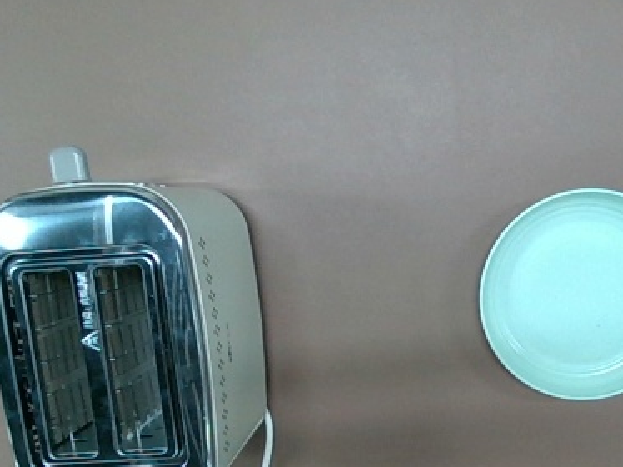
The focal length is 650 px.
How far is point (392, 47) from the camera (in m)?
0.589
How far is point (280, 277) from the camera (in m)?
0.628
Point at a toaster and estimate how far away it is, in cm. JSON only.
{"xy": [122, 284], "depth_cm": 47.2}
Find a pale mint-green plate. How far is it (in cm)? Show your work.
Position in the image: (588, 276)
Endpoints: (587, 189), (587, 399)
Apparent size = 399 - 189 = 210 px
True size ~ 20.0 cm
Distance from the camera = focal length * true size / apparent size = 650 * 20.0 / 210 = 61.9 cm
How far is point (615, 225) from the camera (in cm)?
60.3
